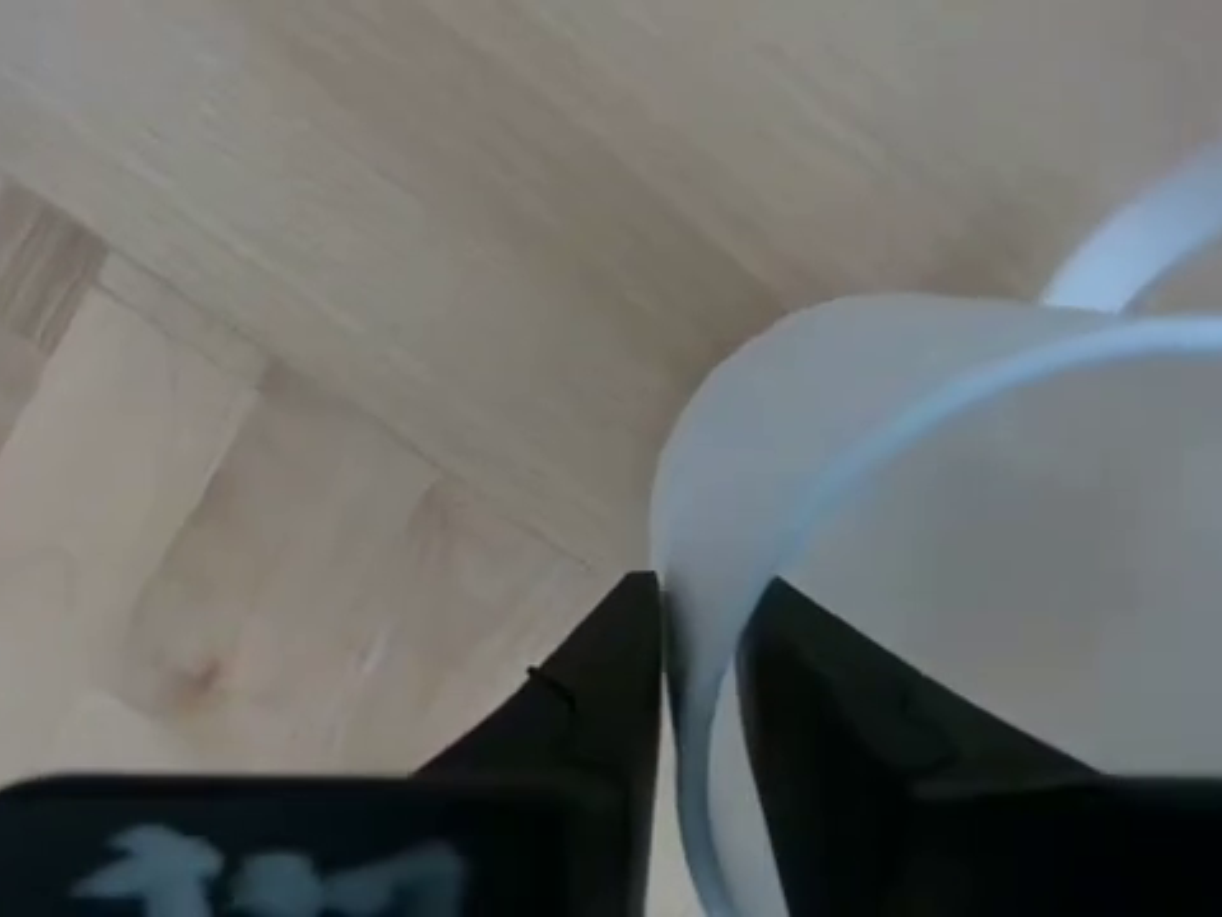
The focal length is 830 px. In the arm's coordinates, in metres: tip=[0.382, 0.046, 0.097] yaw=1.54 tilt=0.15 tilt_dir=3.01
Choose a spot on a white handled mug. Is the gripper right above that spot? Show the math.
White handled mug: pixel (1095, 497)
Spot straight below the gripper: (694, 603)
Error right in the image: about 0.085 m
Error up in the image: about 0.001 m
Image right, in the arm's axes = (cos(yaw), sin(yaw)) = (cos(1.54), sin(1.54)) = (0.031, 1.000)
Image up, in the arm's axes = (-sin(yaw), cos(yaw)) = (-1.000, 0.031)
Move = error right * image right + error up * image up = 0.085 * (0.031, 1.000) + 0.001 * (-1.000, 0.031) = (0.002, 0.085) m
Goal = tip + move = (0.382, 0.046) + (0.002, 0.085) = (0.384, 0.131) m
Distance to move = sqrt(0.002^2 + 0.085^2) = 0.085 m
Lined up (within 0.02 m)? 0.085 >= 0.02, so no
